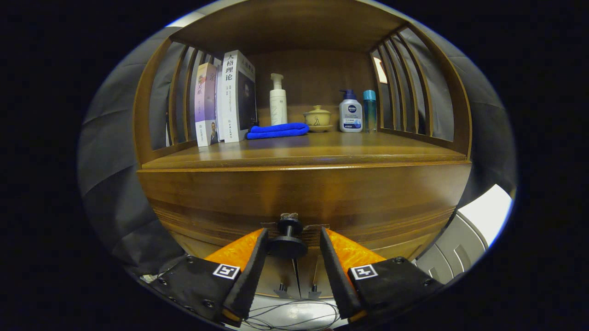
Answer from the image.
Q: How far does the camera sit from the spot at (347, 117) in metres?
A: About 0.352 m.
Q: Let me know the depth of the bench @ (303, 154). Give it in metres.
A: About 0.142 m.
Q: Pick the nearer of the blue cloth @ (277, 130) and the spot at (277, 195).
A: The spot at (277, 195).
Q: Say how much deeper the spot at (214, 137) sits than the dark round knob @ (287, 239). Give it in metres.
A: About 0.182 m.
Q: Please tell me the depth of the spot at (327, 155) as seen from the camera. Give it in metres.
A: About 0.136 m.
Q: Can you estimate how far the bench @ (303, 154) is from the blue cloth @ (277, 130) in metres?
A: About 0.191 m.
